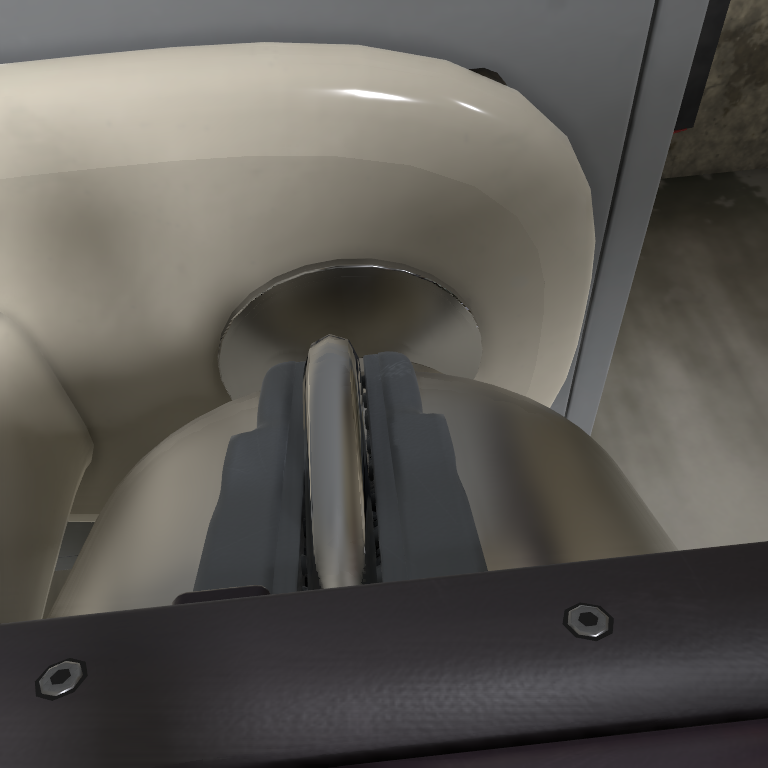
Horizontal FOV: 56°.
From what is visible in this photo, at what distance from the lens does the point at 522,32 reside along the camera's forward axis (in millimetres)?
243

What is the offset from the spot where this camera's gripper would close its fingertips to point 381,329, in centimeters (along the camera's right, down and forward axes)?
(0.9, -2.4, 12.3)

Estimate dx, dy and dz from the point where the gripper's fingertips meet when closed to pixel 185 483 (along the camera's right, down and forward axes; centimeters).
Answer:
(-3.7, 2.0, 0.5)

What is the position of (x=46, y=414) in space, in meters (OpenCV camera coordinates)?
(-0.135, 0.012, 0.290)

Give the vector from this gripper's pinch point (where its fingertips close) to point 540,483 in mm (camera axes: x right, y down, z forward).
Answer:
(45, 20, -1)

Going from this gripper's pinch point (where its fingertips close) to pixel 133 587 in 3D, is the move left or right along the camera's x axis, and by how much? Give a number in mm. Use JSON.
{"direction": "left", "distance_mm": 42}

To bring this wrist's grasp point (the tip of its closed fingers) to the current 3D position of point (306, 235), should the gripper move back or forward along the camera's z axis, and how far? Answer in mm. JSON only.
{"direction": "forward", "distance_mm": 90}

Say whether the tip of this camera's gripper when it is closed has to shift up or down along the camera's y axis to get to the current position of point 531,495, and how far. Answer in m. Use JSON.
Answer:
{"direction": "down", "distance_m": 0.022}

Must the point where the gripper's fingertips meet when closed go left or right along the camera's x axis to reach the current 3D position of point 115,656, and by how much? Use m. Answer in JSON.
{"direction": "left", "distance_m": 0.017}

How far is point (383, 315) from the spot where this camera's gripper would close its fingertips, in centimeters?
12.1

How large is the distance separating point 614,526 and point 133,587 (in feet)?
0.34

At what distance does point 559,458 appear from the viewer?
176mm

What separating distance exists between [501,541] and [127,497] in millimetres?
97

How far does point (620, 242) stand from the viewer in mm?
319

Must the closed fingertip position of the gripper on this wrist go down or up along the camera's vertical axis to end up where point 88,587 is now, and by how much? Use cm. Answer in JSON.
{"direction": "down", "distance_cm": 4.3}

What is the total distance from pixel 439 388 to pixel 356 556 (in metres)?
0.09

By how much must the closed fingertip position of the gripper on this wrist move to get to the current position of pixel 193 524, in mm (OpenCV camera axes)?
(-31, 27, -8)

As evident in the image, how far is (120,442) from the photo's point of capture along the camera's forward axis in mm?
333

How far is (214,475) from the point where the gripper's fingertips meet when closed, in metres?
0.04

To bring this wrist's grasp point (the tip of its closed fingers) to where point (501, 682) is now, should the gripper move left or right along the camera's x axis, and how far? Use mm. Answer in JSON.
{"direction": "right", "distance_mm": 20}
